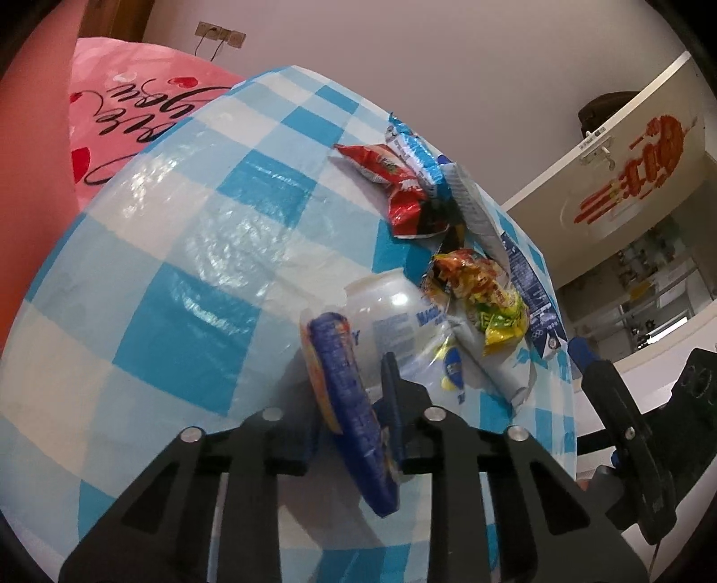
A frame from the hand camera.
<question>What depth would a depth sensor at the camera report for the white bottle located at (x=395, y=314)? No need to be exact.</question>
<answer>approximately 5 in</answer>
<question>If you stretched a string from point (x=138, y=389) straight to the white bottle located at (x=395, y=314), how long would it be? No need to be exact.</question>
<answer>approximately 5 in</answer>
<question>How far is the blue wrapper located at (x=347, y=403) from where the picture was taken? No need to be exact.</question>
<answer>approximately 3 in</answer>
